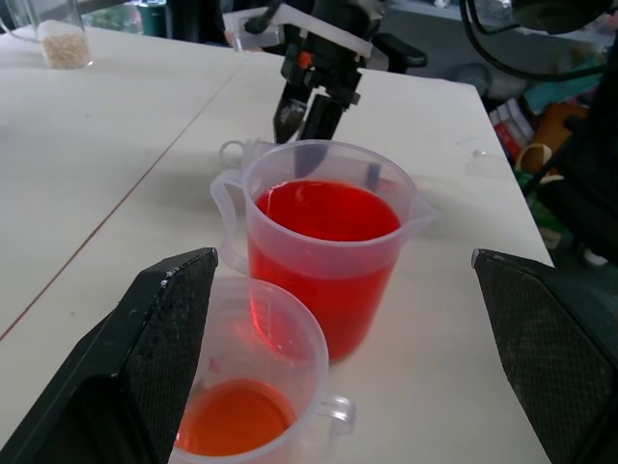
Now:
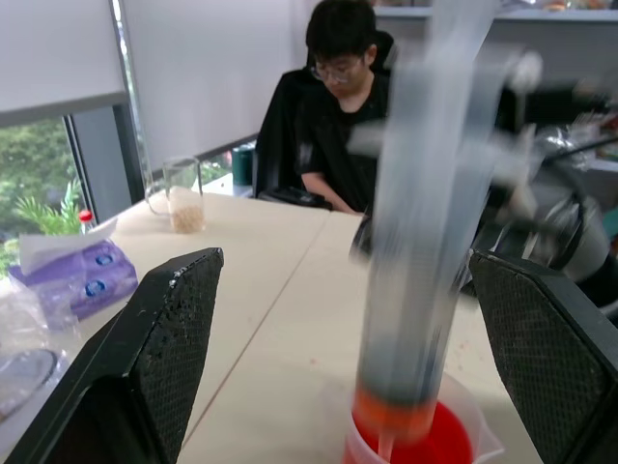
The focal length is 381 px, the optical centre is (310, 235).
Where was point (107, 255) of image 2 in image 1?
out of view
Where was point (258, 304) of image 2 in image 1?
[157, 135]
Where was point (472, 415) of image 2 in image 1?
[401, 189]
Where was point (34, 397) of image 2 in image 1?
out of view
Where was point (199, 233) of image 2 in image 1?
[84, 69]
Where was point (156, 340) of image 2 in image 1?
on the gripper
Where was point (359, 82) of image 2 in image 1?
out of view
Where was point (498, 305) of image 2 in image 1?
on the gripper
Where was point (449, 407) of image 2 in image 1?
[375, 190]
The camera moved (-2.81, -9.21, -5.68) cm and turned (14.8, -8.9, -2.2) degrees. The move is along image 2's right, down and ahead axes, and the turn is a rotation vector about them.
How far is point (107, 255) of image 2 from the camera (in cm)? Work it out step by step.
Match in image 1: out of view, so can't triangulate
Estimated depth: about 47.5 cm
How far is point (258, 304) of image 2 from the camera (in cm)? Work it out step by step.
Match in image 1: (157, 135)
Lens distortion: small
Corrected for the turn = (157, 135) rotated by (-14.8, 8.9, 2.2) degrees = (228, 234)
Disparity in y = 234 - 304 = -70 px
Pixels from centre = 234 - 235 = -1 px
Depth = (focal length * move down - pixels from centre * move ahead) / disparity = (381 * (-9.21) - (-1) * (-5.68)) / (-70) = (-3509.01 - 5.68) / (-70) = -3514.69 / (-70) = 50.2 cm
